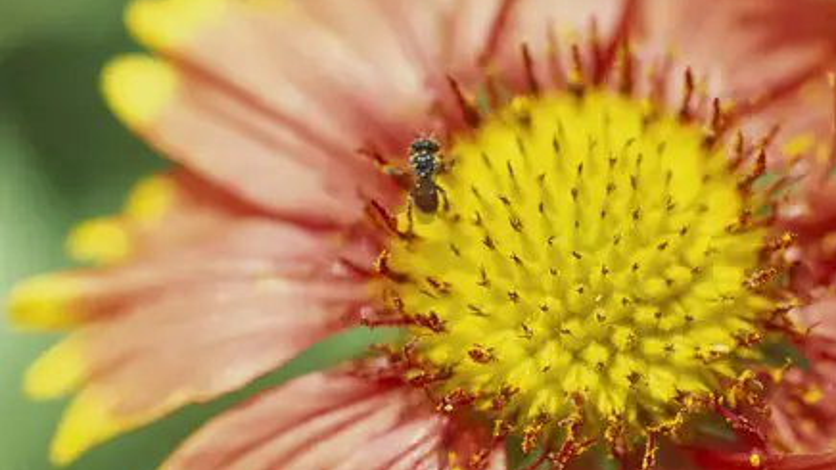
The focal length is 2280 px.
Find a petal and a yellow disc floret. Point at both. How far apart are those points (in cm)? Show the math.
Petal: pixel (321, 457), depth ≈ 11.9 cm
Yellow disc floret: pixel (581, 269), depth ≈ 12.0 cm
Difference across the image ≈ 1.7 cm
Depth difference = 12.0 - 11.9 = 0.1 cm
Distance = √(difference across the image² + depth difference²) = √(1.7² + 0.1²) = 1.7 cm
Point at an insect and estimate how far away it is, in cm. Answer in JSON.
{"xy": [422, 179], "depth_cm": 12.0}
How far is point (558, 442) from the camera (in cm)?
11.9
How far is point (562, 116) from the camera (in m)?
0.128
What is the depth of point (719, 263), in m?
0.122
